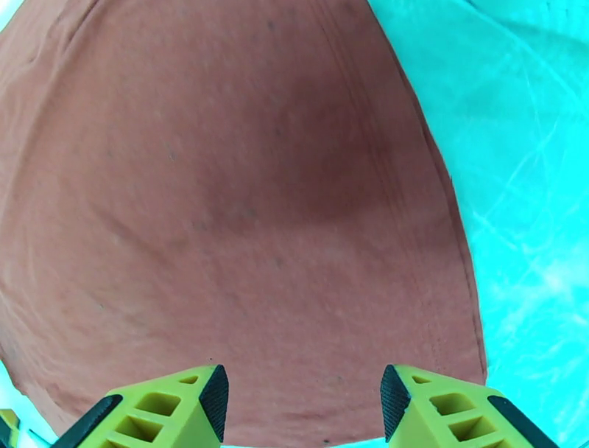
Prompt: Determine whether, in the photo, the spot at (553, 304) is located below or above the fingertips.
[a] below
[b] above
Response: [b]

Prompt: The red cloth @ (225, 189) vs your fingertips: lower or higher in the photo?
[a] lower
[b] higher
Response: [b]

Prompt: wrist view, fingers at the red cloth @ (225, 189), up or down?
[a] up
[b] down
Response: [a]

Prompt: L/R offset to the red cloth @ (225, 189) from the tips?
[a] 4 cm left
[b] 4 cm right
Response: [a]

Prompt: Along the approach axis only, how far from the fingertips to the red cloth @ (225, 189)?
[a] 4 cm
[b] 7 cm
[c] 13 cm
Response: [b]

